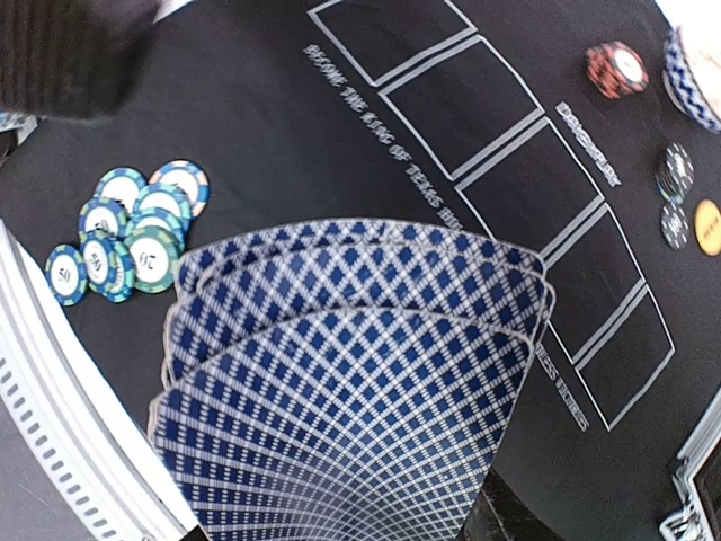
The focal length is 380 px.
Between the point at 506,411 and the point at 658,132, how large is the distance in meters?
0.330

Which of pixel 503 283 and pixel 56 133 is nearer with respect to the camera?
pixel 503 283

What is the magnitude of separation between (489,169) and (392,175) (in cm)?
6.4

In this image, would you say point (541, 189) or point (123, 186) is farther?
point (541, 189)

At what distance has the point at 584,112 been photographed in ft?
0.792

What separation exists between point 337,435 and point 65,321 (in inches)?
9.49

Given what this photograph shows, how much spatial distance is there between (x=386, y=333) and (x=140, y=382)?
0.219m

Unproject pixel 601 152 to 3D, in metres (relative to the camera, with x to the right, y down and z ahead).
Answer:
(0.179, -0.087, 0.242)

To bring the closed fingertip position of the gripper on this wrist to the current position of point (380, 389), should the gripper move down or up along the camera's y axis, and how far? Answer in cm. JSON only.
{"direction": "up", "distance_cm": 3.3}

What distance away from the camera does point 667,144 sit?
25.1 cm

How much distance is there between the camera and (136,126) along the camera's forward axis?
0.205m

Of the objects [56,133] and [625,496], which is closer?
[56,133]

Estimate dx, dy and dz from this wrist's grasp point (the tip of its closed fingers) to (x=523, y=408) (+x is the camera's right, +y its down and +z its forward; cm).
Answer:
(10.8, 4.3, 14.1)

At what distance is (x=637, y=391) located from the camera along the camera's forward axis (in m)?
0.246

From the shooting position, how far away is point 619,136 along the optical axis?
0.245 m

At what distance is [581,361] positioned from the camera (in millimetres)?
239

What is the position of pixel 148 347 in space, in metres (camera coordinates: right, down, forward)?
(-0.133, 0.049, 0.209)

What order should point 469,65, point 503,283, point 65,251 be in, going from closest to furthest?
1. point 503,283
2. point 65,251
3. point 469,65

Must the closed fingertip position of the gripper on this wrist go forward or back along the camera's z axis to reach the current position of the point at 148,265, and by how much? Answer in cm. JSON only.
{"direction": "forward", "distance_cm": 10.7}

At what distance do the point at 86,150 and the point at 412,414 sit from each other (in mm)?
259

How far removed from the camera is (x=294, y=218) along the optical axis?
21.9cm

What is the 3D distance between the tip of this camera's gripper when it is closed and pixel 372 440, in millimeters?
37

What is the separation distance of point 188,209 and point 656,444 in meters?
0.415

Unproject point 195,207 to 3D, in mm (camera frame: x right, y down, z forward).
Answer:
(-99, -35, 211)

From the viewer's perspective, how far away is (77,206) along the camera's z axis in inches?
7.92

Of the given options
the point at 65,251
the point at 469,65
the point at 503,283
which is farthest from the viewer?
the point at 469,65

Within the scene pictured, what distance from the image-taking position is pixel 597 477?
0.242 m
